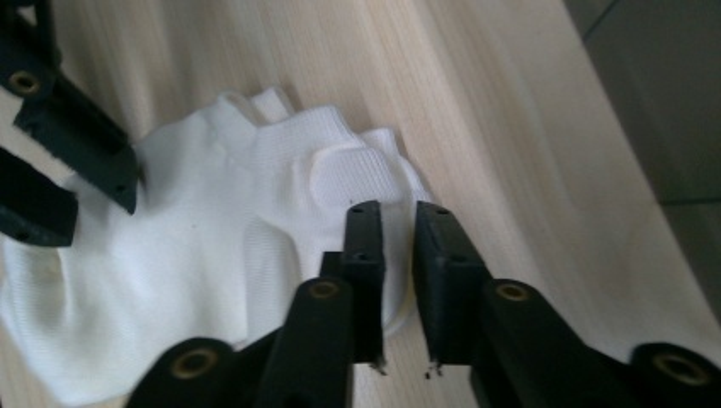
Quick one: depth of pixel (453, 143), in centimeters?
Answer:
About 12.9 cm.
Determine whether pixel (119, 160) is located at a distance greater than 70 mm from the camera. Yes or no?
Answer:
Yes.
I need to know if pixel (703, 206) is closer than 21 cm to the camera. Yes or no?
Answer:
Yes.
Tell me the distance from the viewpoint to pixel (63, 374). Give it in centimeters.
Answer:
About 12.2 cm.
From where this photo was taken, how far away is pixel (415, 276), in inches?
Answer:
About 3.8 in.
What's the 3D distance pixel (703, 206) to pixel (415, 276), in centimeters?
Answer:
About 8.1 cm.
